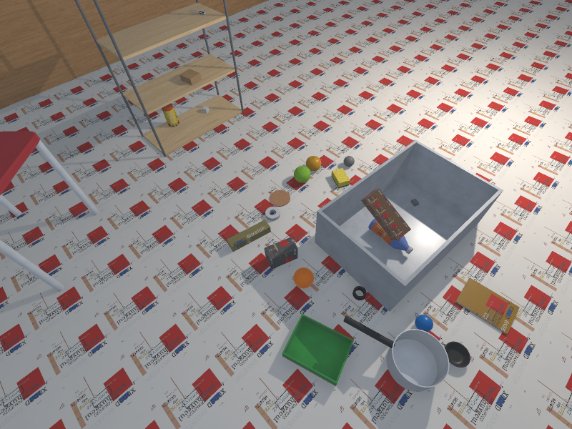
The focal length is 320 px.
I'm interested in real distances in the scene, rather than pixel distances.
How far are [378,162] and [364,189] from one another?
1.249ft

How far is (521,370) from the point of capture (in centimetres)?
103.6

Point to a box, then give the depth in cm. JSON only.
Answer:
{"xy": [385, 214], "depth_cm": 122.0}

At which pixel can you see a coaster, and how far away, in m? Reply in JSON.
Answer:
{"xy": [279, 198], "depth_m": 1.511}

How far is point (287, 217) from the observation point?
1.445 metres

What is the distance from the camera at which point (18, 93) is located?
2078 millimetres

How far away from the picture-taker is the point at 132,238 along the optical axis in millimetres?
1406

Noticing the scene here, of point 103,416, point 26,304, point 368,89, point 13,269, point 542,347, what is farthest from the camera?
point 368,89

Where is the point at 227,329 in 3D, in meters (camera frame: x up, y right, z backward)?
(-0.418, -0.211, -1.149)

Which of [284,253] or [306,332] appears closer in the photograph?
[306,332]

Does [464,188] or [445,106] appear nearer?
[464,188]

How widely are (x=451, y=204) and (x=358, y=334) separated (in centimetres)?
74.5

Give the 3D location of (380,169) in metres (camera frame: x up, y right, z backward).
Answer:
(0.186, 0.394, -1.318)

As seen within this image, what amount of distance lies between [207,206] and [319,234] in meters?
0.568

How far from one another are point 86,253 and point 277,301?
2.816 ft

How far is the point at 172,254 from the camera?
1348 millimetres

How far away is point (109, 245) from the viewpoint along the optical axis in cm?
138.8

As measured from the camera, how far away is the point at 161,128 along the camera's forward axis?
185.5 centimetres

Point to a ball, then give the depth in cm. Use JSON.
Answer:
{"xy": [424, 322], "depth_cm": 108.3}

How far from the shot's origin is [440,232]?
1364 millimetres
